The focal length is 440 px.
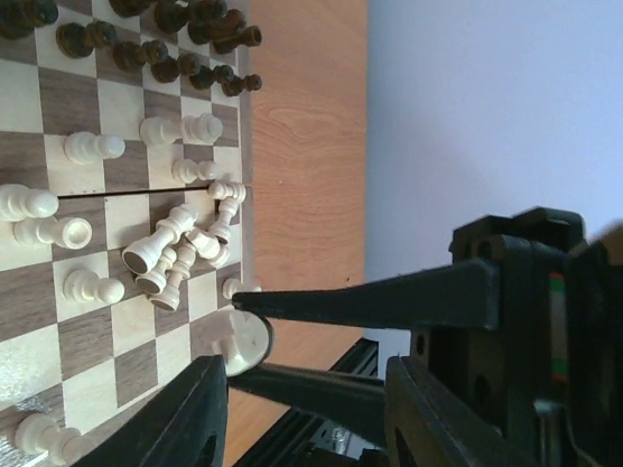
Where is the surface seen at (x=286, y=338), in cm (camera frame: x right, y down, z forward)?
(-2.7, 11.4, 47.6)

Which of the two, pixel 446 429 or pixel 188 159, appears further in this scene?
pixel 188 159

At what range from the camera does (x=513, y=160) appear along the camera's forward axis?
2.184ft

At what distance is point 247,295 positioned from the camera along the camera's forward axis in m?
0.14

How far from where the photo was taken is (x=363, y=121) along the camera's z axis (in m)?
0.66

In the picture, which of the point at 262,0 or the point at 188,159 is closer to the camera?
the point at 188,159

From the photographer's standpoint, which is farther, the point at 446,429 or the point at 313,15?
the point at 313,15

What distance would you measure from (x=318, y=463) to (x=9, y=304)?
0.40 m

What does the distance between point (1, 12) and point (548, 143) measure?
671mm

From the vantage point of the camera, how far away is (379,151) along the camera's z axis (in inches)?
29.35

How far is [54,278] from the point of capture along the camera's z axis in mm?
201

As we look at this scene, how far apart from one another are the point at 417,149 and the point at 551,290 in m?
0.62

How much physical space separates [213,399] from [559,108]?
2.289ft

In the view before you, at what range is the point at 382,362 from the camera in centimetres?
79.5

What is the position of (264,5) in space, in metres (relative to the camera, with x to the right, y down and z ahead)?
(-0.043, -0.210, 0.396)

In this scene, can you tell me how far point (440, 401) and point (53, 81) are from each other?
210mm

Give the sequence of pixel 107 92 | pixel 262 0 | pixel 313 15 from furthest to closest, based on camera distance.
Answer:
pixel 313 15 → pixel 262 0 → pixel 107 92

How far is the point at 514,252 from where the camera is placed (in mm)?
126

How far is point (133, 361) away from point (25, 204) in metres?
0.12

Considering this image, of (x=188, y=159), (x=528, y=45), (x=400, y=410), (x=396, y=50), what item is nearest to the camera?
(x=400, y=410)

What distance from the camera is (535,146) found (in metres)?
0.65

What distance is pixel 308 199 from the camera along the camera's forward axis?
0.51 metres

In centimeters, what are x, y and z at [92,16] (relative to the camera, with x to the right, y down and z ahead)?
(-10.9, -10.8, 21.1)
